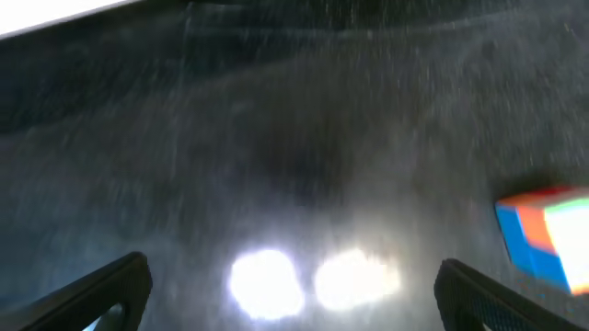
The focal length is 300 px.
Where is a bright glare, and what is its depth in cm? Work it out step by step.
Position in the image: (264, 288)
Opposite edges: (234, 296), (295, 276)
Size in the image = sqrt((295 - 234)^2 + (296 - 276)^2) = 64 px
Real size: about 5.2 cm
Distance = focal length * real size / size in the image = 300 * 5.2 / 64 = 24.4 cm
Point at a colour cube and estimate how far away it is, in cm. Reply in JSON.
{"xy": [543, 216], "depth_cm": 19.3}
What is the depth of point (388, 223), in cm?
24.1
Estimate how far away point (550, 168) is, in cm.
23.7
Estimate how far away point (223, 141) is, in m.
0.25
